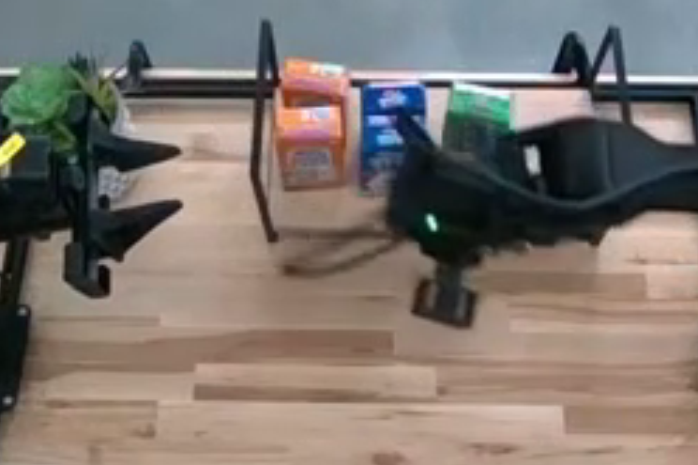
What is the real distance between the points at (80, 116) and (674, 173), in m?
0.496
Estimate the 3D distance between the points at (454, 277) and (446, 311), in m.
0.031
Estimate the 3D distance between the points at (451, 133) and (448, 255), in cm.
10.5
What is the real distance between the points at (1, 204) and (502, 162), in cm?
43.3
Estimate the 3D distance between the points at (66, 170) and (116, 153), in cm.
4.6
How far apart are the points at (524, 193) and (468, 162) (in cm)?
4.5
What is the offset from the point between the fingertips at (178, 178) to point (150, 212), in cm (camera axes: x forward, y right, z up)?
-1.8, -2.1, -3.0
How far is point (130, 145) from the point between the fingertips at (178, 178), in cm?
5.4
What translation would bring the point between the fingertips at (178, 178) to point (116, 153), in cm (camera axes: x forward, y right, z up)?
1.0, -5.7, 2.3
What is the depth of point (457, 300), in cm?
75.5
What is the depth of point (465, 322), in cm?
75.7
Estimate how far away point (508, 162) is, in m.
0.646
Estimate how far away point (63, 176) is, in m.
0.774
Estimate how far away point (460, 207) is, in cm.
63.7
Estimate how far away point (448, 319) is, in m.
0.753
